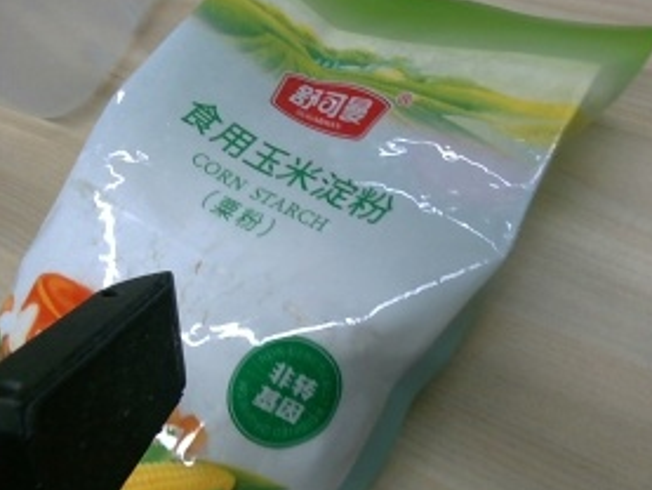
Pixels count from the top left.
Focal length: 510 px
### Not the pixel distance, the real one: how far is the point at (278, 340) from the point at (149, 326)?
They're about 1.7 inches apart.

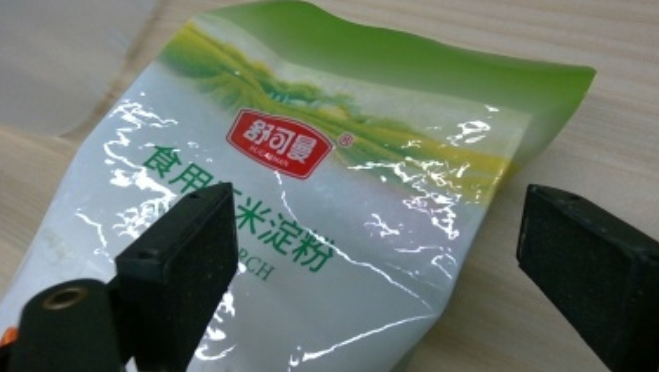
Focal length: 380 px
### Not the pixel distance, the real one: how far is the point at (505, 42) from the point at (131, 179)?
They're about 6.1 inches apart.

